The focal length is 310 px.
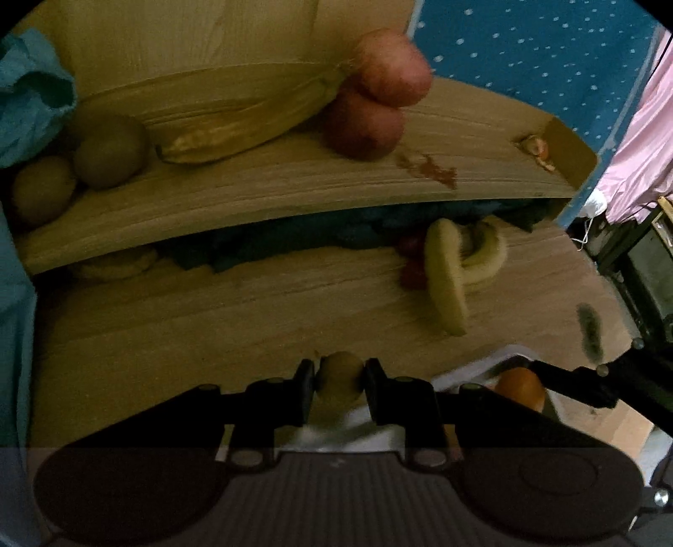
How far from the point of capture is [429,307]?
27.1cm

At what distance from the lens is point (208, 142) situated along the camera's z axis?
192 millimetres

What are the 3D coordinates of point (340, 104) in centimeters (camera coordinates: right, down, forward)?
(0.2, -14.9, 21.6)

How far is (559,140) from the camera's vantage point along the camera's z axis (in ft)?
1.14

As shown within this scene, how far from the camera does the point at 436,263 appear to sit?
0.784 feet

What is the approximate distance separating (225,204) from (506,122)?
379 millimetres

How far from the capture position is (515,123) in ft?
1.12

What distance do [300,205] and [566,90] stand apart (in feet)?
1.51

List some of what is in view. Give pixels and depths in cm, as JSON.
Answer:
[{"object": "long wooden shelf", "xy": [294, 185], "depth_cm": 22.3}, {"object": "small green-brown kiwi", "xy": [338, 373], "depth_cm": 13.8}]

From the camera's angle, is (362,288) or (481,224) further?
(481,224)

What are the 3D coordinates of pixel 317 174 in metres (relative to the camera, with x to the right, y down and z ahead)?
(-0.016, -0.093, 0.234)

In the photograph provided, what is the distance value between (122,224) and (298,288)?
14.9 cm

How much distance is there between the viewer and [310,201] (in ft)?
0.72

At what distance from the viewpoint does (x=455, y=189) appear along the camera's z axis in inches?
10.45

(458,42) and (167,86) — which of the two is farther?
(458,42)

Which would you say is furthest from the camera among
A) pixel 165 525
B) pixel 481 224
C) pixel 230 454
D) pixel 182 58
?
pixel 481 224

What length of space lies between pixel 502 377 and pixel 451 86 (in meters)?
0.30

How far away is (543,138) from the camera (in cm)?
37.3
